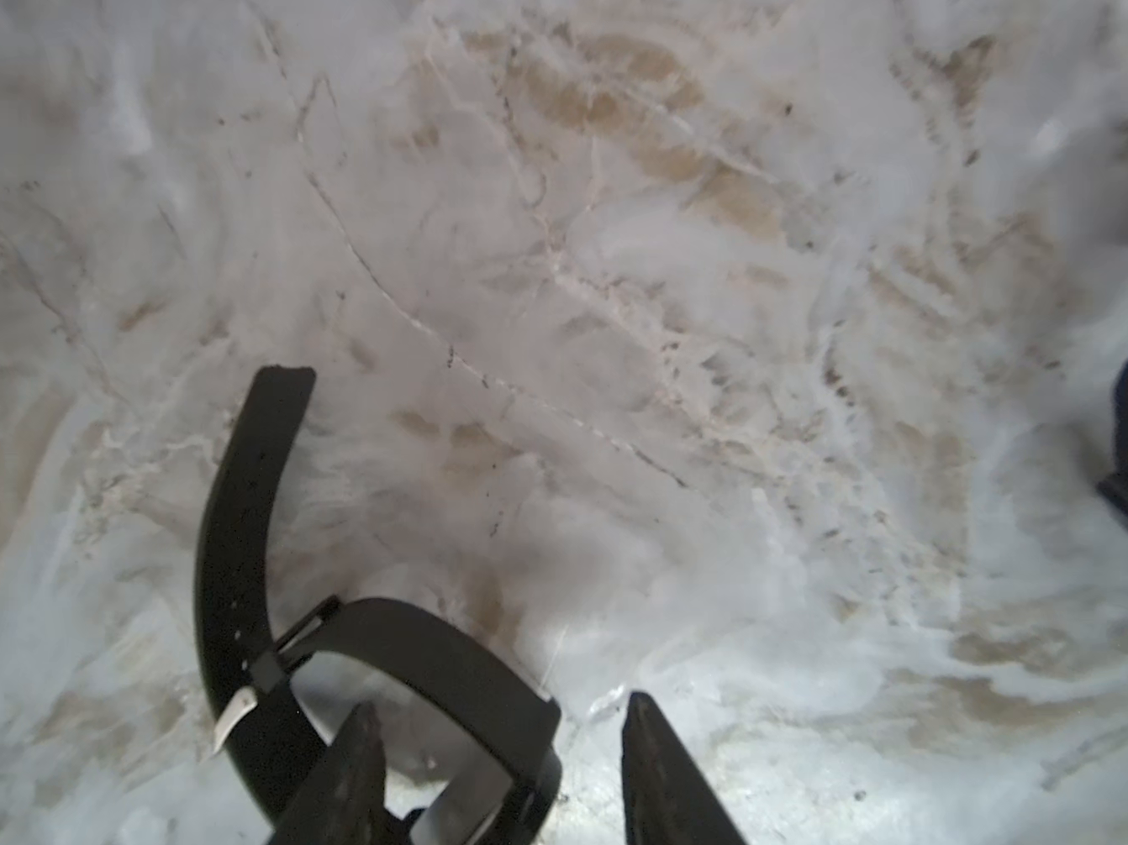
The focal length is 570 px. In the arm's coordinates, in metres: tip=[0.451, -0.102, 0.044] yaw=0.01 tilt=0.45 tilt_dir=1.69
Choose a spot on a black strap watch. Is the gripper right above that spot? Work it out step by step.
Black strap watch: at (235, 540)
Spot straight below the gripper: (499, 650)
Error right in the picture: about -0.054 m
Error up in the picture: about 0.025 m
Picture right, in the arm's axes = (cos(yaw), sin(yaw)) = (cos(0.01), sin(0.01)) = (1.000, 0.010)
Picture up, in the arm's axes = (-sin(yaw), cos(yaw)) = (-0.010, 1.000)
Move = error right * picture right + error up * picture up = -0.054 * (1.000, 0.010) + 0.025 * (-0.010, 1.000) = (-0.054, 0.024) m
Goal = tip + move = (0.451, -0.102) + (-0.054, 0.024) = (0.397, -0.078) m
Distance to move = sqrt((-0.054)^2 + 0.024^2) = 0.059 m
Lined up (within 0.02 m)? 0.059 >= 0.02, so no
